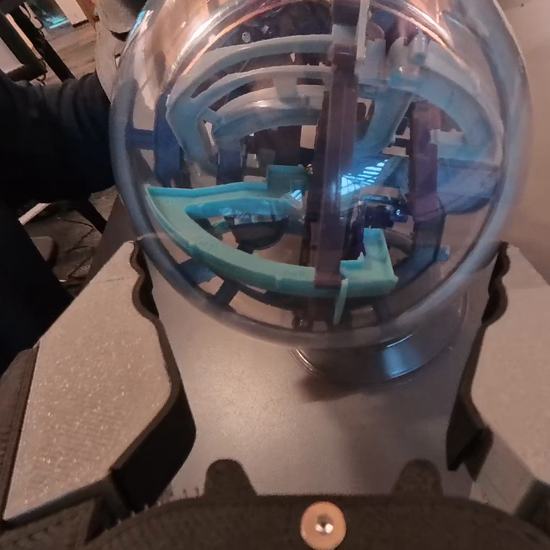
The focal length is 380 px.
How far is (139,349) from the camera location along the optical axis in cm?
8.7

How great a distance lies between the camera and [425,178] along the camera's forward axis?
0.335 feet

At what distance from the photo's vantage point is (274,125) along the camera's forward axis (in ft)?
0.352

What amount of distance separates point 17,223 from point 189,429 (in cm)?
34.3

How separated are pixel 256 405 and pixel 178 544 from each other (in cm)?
16.1

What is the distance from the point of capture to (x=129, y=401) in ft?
0.246

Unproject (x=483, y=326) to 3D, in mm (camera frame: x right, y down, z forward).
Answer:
(52, 13, 88)

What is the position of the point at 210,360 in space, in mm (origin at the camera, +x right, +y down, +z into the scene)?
(-38, 51, 238)

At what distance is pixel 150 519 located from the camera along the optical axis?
53 millimetres

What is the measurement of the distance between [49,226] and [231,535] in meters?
2.391

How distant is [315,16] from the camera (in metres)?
0.106

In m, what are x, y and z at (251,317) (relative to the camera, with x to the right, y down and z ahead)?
(-0.006, 0.013, 0.120)

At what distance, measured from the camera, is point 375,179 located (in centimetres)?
10.3

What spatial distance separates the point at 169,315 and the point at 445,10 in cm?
23.5

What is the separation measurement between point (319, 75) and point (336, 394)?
150mm

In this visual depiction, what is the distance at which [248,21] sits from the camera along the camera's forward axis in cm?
11.1

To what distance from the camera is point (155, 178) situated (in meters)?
0.120
